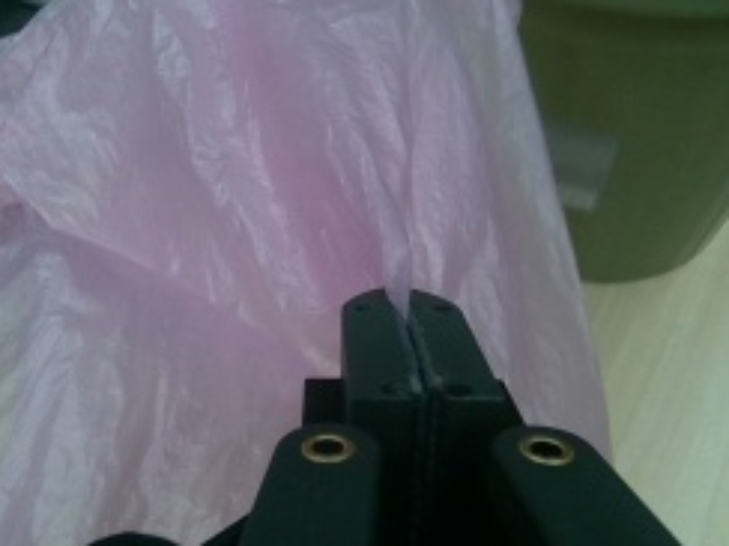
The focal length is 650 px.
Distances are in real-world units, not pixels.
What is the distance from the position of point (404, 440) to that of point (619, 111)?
0.217 meters

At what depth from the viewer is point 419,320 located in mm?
110

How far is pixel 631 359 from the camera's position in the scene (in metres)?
0.354

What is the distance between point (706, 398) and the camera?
1.105 feet

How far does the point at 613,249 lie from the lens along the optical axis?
0.349 meters

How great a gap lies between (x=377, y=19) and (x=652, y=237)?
8.78 inches

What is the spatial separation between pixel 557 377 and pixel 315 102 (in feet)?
0.306

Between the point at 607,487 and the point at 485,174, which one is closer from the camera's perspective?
the point at 607,487

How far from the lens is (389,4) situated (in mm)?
175

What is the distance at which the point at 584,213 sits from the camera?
1.064 ft

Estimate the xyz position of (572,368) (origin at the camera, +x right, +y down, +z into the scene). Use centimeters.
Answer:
(5.2, 2.4, 16.5)

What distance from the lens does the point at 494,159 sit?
16.9 centimetres

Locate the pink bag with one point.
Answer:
(213, 240)

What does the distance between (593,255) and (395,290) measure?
25.6 cm

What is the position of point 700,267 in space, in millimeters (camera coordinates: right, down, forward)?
(196, -3, 386)

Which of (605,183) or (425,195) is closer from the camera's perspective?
(425,195)

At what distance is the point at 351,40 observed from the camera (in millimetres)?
173

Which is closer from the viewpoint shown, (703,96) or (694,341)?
(703,96)
